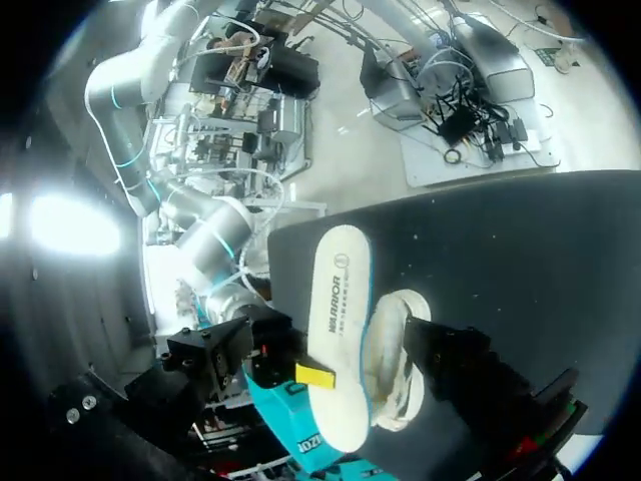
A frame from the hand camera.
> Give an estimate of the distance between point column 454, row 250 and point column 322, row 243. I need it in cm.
about 17.7 cm
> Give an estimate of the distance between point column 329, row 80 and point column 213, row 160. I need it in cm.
about 268.4 cm
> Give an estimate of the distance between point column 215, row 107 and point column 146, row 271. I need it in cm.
about 453.3 cm
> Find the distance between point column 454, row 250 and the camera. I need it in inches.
about 9.5 in
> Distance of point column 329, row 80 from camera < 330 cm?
yes
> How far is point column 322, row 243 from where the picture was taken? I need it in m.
about 0.199 m
